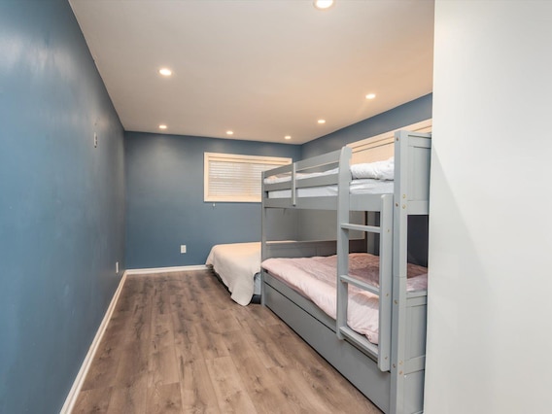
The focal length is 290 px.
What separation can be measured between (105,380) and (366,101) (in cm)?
337

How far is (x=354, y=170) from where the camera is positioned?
185cm

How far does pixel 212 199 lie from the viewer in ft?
16.0

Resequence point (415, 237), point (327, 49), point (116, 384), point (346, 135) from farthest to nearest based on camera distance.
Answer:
point (346, 135)
point (415, 237)
point (327, 49)
point (116, 384)

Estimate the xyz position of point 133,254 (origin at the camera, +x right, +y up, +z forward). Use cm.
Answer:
(-224, -74, 441)

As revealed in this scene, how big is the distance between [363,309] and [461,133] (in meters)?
1.10

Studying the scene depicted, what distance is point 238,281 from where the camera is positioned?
331 cm

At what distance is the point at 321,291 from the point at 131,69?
2.36 meters

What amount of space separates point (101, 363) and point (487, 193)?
8.26ft

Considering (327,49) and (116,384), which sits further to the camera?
(327,49)

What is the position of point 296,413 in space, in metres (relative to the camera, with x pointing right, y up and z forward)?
(0.11, -1.12, 1.56)

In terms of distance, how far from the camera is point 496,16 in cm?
120

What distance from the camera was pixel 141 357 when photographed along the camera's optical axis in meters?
2.08

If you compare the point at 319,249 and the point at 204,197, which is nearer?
the point at 319,249

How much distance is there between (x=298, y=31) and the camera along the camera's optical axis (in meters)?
1.88

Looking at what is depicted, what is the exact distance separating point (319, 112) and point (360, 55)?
4.45 ft

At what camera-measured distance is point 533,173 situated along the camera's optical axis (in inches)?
43.3

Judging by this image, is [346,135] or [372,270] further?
[346,135]

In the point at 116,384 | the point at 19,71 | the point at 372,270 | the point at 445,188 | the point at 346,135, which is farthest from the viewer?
the point at 346,135

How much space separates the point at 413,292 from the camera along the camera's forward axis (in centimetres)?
154

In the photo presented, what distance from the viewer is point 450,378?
4.58 feet

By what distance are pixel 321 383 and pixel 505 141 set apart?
5.40ft

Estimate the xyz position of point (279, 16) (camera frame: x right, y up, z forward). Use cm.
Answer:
(2, 114, 172)
